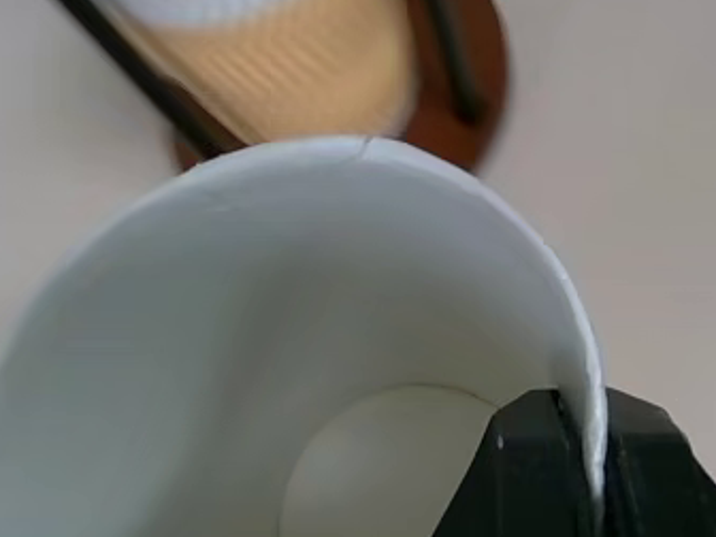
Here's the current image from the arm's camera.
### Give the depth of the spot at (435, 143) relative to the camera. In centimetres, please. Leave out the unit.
24.3

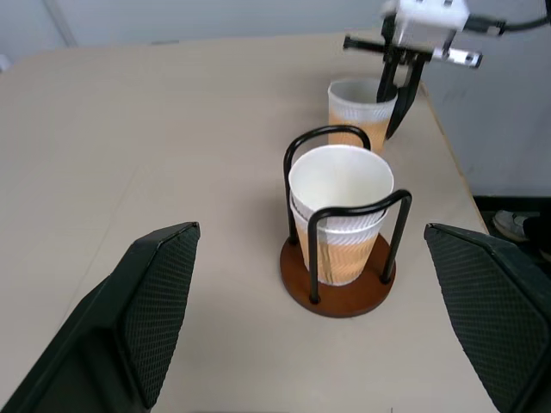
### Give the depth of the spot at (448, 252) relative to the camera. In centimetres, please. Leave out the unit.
9.1

